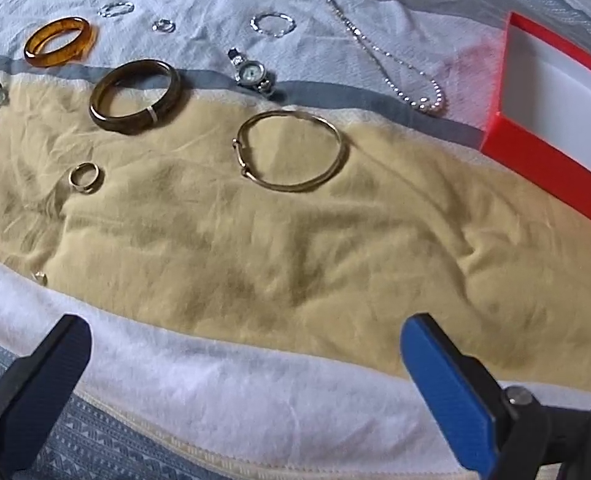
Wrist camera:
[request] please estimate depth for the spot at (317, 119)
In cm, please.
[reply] 24.1
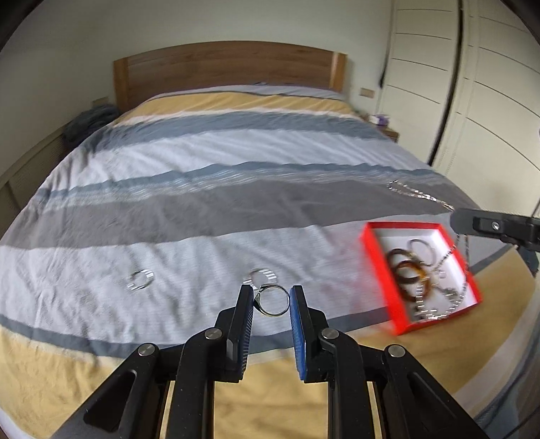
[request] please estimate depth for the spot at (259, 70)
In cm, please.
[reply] 139.6
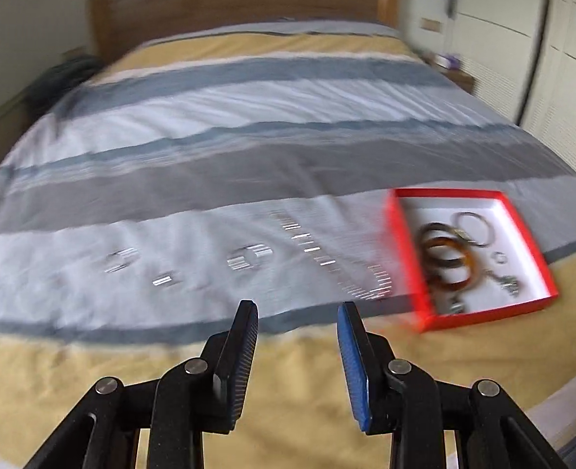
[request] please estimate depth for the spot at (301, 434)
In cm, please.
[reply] 22.0
